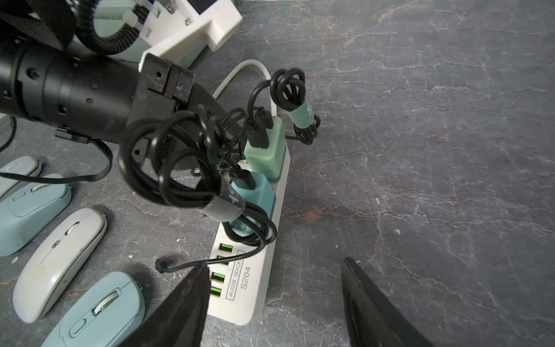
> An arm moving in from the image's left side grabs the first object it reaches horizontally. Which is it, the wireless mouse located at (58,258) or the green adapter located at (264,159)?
The wireless mouse
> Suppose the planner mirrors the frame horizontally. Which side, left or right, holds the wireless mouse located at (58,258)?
Right
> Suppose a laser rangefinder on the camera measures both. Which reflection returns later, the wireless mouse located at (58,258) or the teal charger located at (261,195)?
The wireless mouse
